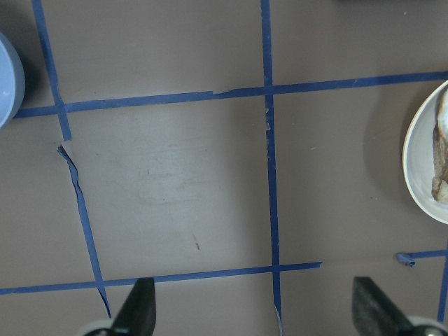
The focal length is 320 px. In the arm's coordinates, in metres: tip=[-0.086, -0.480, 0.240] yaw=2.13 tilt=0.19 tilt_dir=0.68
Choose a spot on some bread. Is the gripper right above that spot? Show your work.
Bread: at (437, 187)
Where the gripper would land: (231, 158)
Error right in the picture ≈ 0.254 m
Error up in the picture ≈ -0.036 m
Picture right, in the arm's axes = (cos(yaw), sin(yaw)) = (cos(2.13), sin(2.13)) = (-0.531, 0.848)
Picture up, in the arm's axes = (-sin(yaw), cos(yaw)) = (-0.848, -0.531)
Move = error right × picture right + error up × picture up = 0.254 × (-0.531, 0.848) + (-0.036) × (-0.848, -0.531) = (-0.104, 0.235) m
Target = tip + move = (-0.086, -0.480) + (-0.104, 0.235) = (-0.190, -0.245) m
Length of the move = √((-0.104)² + 0.235²) = 0.257 m
Lined up (within 0.02 m)? 0.257 ≥ 0.02, so no
